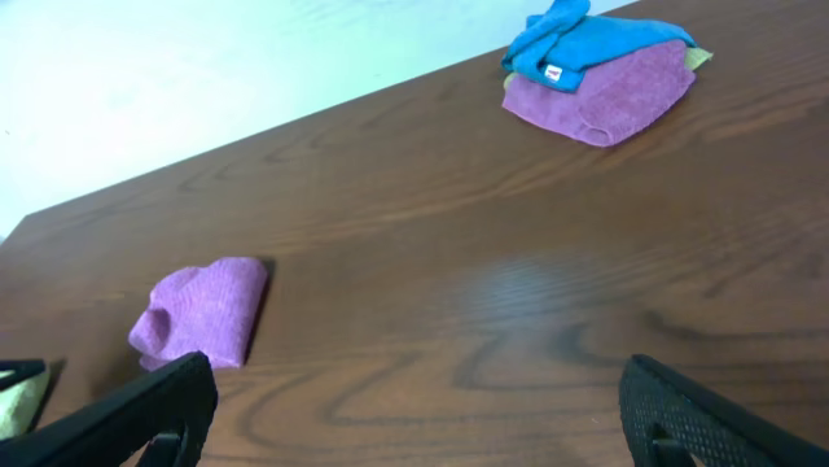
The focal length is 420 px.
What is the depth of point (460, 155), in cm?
58.3
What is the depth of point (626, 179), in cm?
45.8
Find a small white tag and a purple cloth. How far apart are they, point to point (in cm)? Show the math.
Small white tag: at (551, 71), depth ~ 55.4 cm
Purple cloth: at (197, 318), depth ~ 51.0 cm
Offset in the image plane ~ 54.7 cm
Depth offset = 55.4 - 51.0 = 4.4 cm
Straight-line distance = sqrt(offset in the image plane**2 + depth offset**2) = sqrt(54.7**2 + 4.4**2) = 54.9 cm
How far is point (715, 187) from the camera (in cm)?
41.4
